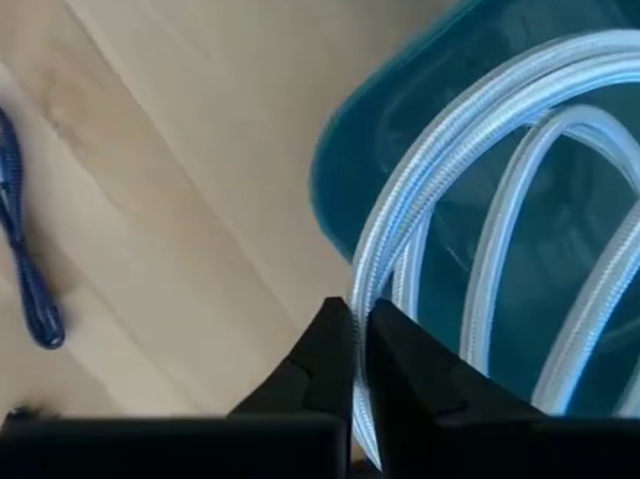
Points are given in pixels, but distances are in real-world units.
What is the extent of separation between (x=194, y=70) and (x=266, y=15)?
1.63 inches

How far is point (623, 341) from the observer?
9.01 inches

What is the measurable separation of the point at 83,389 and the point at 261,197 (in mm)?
184

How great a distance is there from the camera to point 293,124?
0.725ft

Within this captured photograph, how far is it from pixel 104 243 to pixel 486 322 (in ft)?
0.68

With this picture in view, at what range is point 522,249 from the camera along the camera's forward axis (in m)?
0.23

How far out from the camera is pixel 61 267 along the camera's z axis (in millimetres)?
269

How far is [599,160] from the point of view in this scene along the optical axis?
8.15 inches

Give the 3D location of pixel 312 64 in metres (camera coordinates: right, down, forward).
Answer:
(-0.003, -0.078, 0.210)

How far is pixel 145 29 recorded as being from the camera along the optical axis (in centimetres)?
21.2

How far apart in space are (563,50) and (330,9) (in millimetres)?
117

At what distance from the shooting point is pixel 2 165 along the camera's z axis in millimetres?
234

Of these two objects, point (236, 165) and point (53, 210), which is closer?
point (236, 165)

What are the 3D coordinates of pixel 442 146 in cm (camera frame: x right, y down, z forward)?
(2.7, -2.0, 10.4)

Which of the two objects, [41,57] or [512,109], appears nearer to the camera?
[512,109]

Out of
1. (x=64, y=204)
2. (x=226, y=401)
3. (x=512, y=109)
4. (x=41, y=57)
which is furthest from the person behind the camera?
(x=226, y=401)

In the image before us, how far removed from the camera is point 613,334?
231 millimetres

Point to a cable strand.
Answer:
[360,307]
